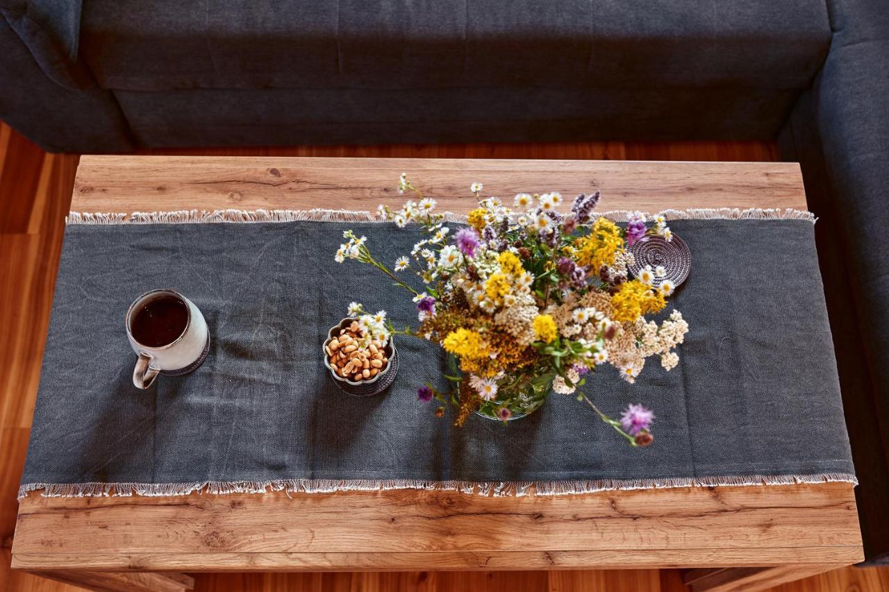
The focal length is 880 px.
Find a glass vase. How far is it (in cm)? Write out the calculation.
Pixel: (517, 396)
Endpoints: (476, 414), (555, 377)
Span in pixels = sqrt((555 - 476)**2 + (414 - 377)**2) = 87 px
Real span ~ 10.5 cm
Distance from the camera = focal length * real span / span in pixels = 880 * 10.5 / 87 = 106.2 cm
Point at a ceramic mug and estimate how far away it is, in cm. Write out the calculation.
Pixel: (165, 335)
Endpoints: (164, 373), (168, 290)
Span in pixels = sqrt((168 - 164)**2 + (373 - 290)**2) = 83 px
Real span ~ 10.8 cm
Distance from the camera = focal length * real span / span in pixels = 880 * 10.8 / 83 = 114.5 cm
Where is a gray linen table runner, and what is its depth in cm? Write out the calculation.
Pixel: (393, 434)
Endpoints: (44, 366), (835, 379)
Span in pixels = sqrt((835 - 44)**2 + (379 - 366)**2) = 791 px
Real span ~ 107.2 cm
Distance from the camera = focal length * real span / span in pixels = 880 * 107.2 / 791 = 119.3 cm
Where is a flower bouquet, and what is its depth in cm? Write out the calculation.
Pixel: (530, 302)
Endpoints: (338, 254), (682, 339)
Span in pixels = sqrt((682 - 338)**2 + (339 - 254)**2) = 354 px
Real span ~ 38.7 cm
Distance from the camera = focal length * real span / span in pixels = 880 * 38.7 / 354 = 96.2 cm
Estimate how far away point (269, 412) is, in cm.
118.2
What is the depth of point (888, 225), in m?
1.450
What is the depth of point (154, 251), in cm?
126.7
